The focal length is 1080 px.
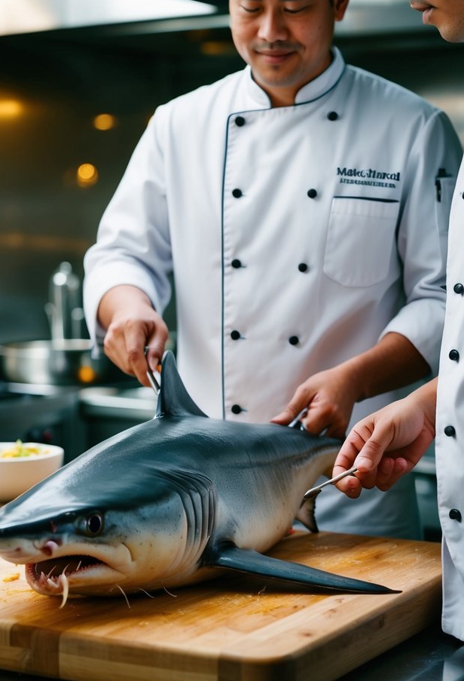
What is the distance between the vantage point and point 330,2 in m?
2.13

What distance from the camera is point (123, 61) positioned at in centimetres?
400

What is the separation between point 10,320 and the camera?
12.1 feet

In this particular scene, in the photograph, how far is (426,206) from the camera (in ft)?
6.88

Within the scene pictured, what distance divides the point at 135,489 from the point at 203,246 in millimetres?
1000

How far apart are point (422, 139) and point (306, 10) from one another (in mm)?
339

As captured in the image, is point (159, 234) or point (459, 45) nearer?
point (159, 234)

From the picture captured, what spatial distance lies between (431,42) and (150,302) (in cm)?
155

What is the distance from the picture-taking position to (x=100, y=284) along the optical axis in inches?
83.6

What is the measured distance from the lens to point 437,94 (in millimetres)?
3404

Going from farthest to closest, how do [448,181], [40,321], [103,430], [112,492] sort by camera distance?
[40,321], [103,430], [448,181], [112,492]

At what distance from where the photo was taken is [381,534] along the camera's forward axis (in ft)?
6.87

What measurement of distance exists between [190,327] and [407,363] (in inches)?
19.7

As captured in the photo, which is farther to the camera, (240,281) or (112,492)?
(240,281)

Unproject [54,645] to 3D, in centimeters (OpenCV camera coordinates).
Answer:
(-20, 34, 119)

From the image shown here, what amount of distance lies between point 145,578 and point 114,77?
117 inches

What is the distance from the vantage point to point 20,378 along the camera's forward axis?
3343 millimetres

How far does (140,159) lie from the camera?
2328 mm

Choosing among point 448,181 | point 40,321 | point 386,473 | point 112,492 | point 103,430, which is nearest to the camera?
point 112,492

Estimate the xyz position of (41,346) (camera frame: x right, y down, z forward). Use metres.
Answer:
(-0.65, 0.02, 3.67)

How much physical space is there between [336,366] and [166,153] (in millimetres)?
594

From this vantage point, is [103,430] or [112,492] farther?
[103,430]

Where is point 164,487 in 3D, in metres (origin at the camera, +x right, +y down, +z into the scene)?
(-0.08, 0.18, 1.34)
